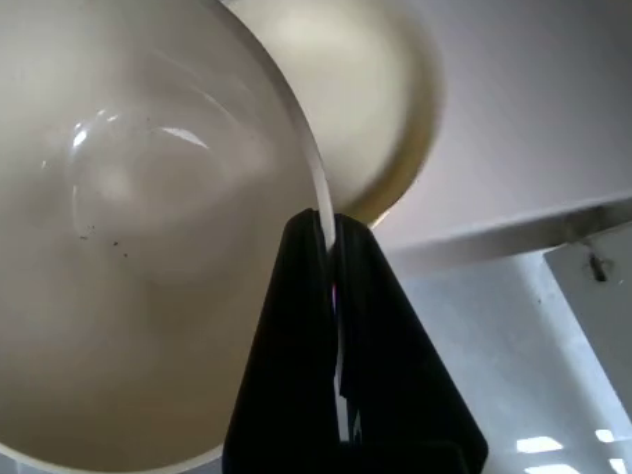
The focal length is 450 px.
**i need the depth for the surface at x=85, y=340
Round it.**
Roughly 19 cm.

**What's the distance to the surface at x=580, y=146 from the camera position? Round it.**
Roughly 23 cm.

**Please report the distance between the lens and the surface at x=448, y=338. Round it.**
Roughly 62 cm.

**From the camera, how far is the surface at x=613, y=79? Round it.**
Roughly 23 cm.

